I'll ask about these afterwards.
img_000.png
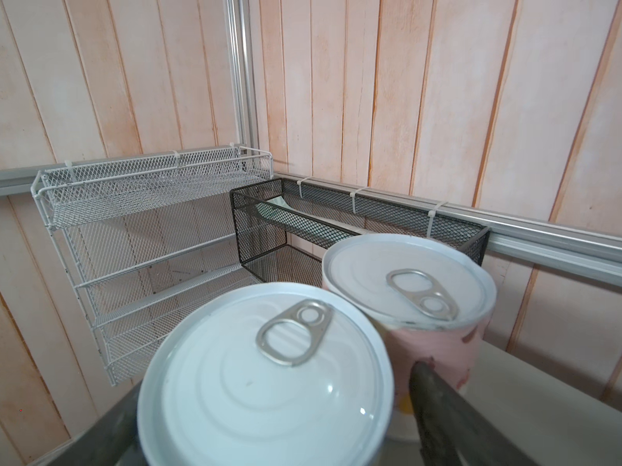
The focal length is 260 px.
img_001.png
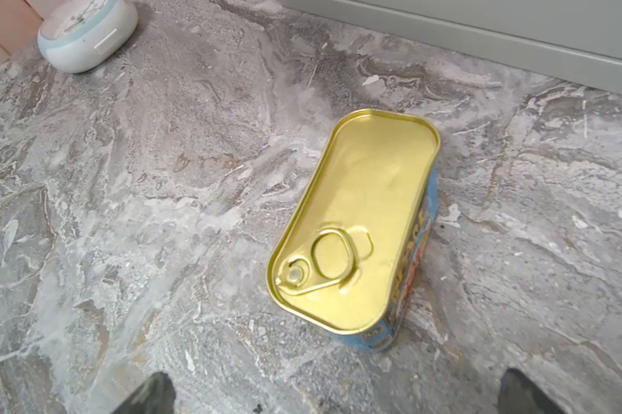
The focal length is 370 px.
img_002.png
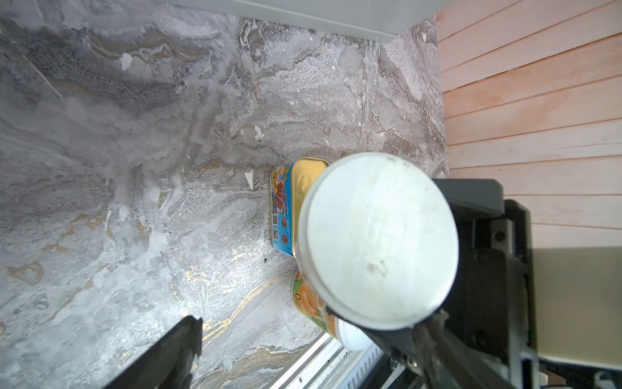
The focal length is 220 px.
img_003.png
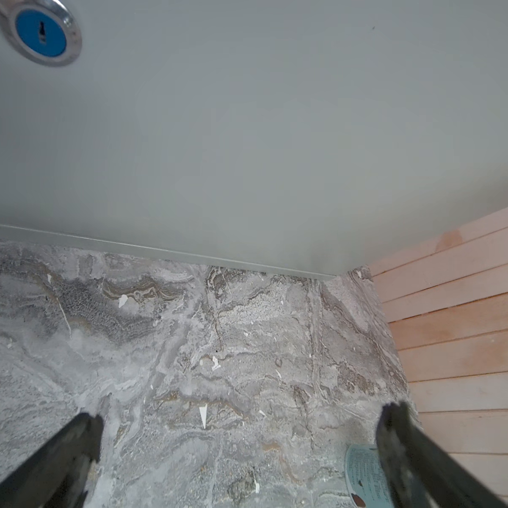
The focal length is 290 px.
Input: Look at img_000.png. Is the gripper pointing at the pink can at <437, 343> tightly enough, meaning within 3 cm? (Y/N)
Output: N.
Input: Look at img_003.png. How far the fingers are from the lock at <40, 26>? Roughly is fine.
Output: 15 cm.
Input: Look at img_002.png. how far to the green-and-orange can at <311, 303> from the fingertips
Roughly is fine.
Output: 16 cm.
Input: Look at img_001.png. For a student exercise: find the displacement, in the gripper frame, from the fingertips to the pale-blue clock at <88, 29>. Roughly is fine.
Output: Left by 24 cm, up by 4 cm, forward by 34 cm.
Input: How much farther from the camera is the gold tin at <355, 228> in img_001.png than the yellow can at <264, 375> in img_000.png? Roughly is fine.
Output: 8 cm.
